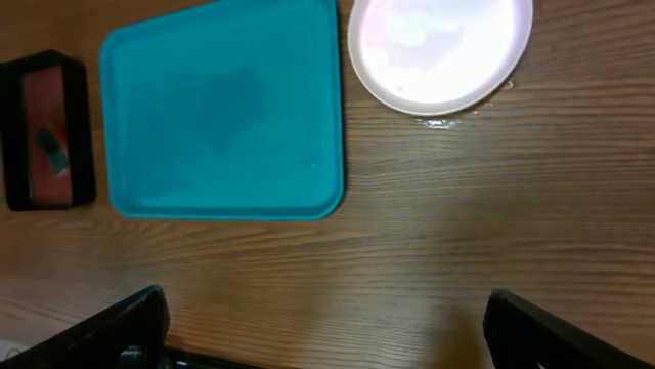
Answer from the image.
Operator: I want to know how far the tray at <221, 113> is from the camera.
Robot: about 47.9 cm
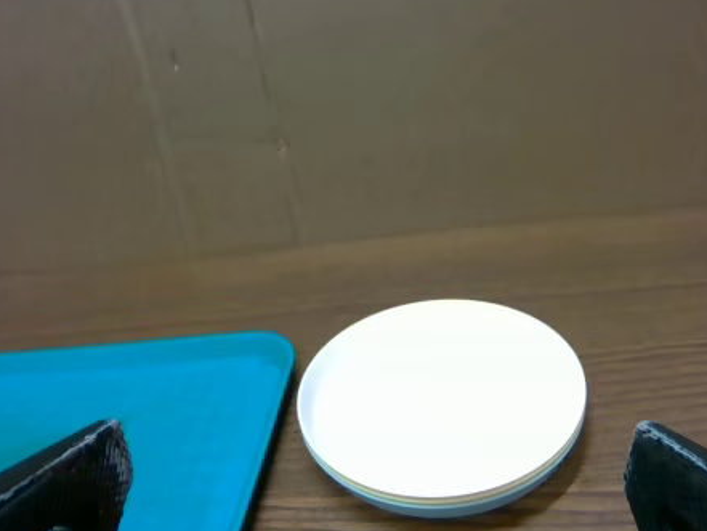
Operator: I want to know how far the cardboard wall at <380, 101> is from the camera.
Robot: about 56.6 cm
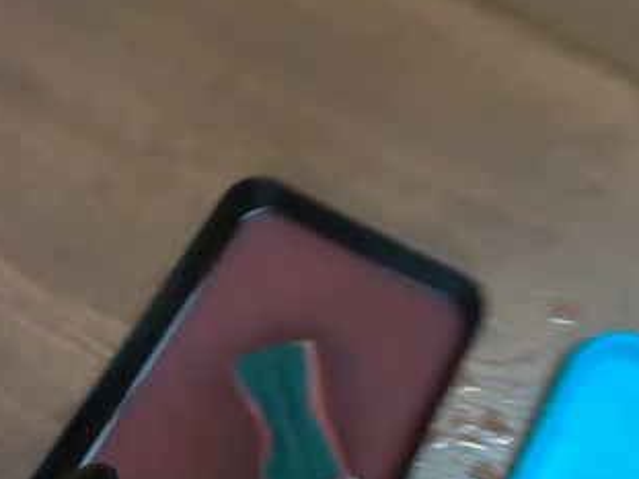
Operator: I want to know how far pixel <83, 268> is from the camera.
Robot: about 47.3 cm
